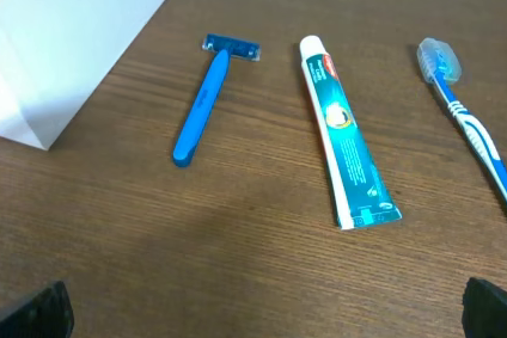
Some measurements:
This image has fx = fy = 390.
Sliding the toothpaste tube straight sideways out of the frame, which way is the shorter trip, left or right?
right
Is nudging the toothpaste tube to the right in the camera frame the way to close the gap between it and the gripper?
no
